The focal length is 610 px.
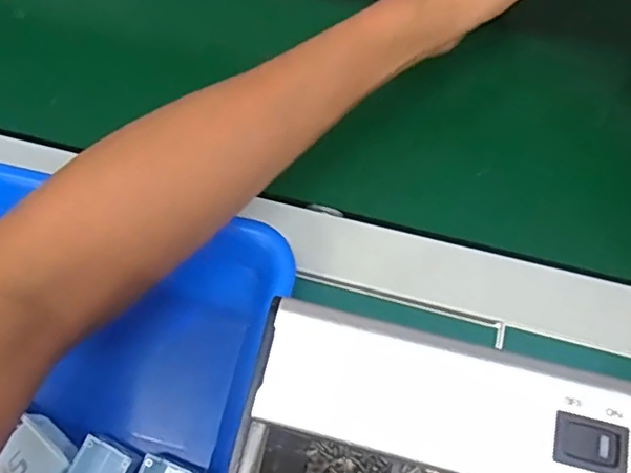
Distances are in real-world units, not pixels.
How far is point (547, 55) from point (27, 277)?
0.423m

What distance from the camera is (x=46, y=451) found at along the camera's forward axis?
29.8cm

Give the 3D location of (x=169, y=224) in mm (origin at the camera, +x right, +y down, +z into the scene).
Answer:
(-69, -6, 278)

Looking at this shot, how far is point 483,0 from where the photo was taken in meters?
0.332

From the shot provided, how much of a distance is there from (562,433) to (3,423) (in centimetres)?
19.8

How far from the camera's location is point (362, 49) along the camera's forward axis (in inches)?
12.33

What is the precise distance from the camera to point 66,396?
0.325 metres

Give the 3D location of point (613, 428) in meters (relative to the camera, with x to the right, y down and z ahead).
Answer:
(0.088, 0.057, 0.194)

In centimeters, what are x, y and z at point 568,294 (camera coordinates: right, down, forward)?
(14.2, 3.2, 36.7)

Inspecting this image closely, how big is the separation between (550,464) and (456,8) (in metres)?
0.231

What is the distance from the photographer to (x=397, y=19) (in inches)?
12.43

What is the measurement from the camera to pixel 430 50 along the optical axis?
339 mm

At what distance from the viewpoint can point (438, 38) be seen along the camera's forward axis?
335mm

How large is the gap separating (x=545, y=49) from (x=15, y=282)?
0.427m

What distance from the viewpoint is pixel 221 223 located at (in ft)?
1.029

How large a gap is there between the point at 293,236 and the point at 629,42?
0.298 meters

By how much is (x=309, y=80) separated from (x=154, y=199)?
0.327 feet

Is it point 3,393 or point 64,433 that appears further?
point 64,433

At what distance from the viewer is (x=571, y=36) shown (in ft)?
1.582
